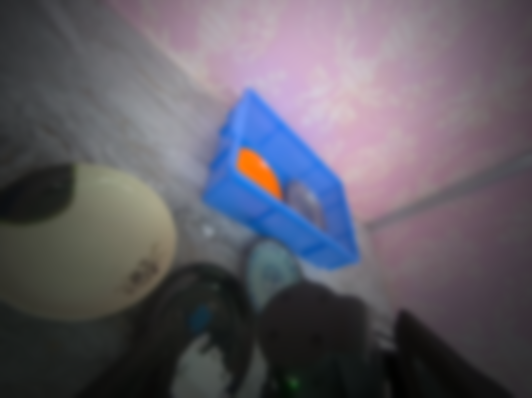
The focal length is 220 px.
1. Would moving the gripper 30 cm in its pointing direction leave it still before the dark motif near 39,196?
no
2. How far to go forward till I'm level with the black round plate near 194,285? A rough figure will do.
roughly 14 cm
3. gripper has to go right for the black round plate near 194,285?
no
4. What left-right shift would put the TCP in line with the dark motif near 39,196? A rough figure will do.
23 cm left
